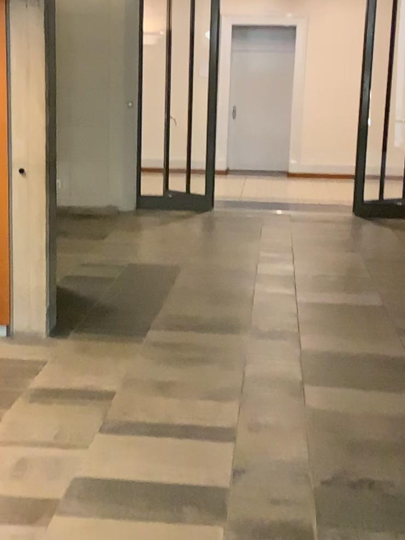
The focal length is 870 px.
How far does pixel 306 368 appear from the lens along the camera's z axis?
15.4 ft

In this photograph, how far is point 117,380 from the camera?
444 cm

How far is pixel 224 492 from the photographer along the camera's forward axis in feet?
10.9

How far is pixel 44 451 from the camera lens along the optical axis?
362cm

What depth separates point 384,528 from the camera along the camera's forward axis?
10.1 feet

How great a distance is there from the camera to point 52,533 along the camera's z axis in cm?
298

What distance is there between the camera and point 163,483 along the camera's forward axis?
3.36 meters

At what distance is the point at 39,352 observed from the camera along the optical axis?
4857mm

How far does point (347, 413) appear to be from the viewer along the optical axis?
411 cm
